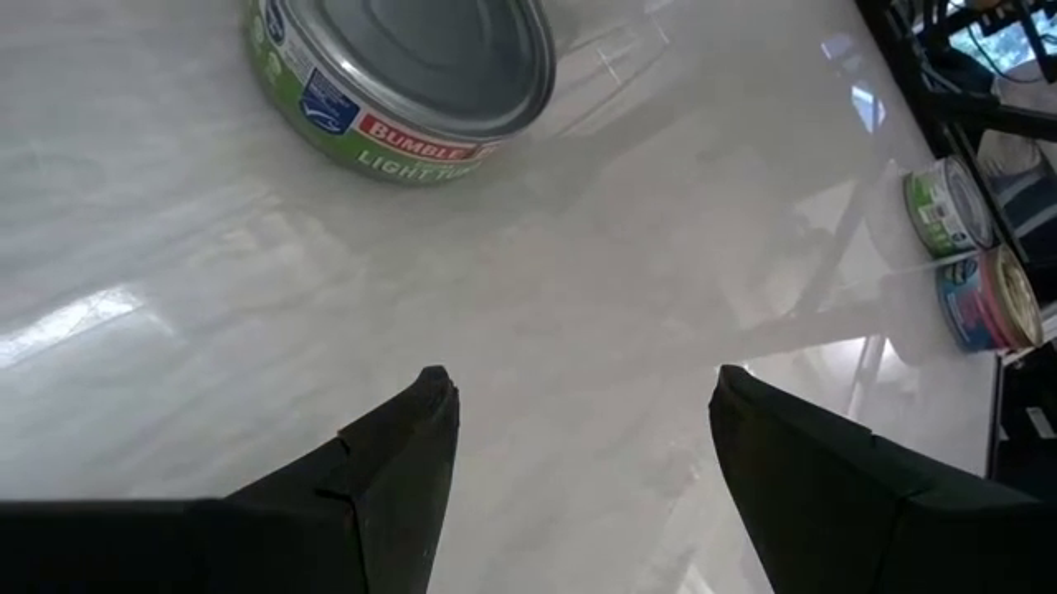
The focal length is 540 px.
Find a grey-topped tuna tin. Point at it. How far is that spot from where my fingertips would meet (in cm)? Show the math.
Where the fingertips would meet: pixel (583, 395), depth: about 11.0 cm
Grey-topped tuna tin: pixel (403, 84), depth: about 13.7 cm
Forward = object depth - fingertip depth = 13.7 - 11.0 = 2.7 cm
Right of the fingertips: about -4.3 cm
Down from the fingertips: about -7.5 cm
Distance = sqrt(forward^2 + right^2 + down^2) = sqrt(2.7^2 + (-4.3)^2 + (-7.5)^2) = 9.1 cm
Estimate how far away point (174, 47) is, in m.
0.138
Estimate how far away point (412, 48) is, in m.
0.141
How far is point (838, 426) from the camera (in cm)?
7.6
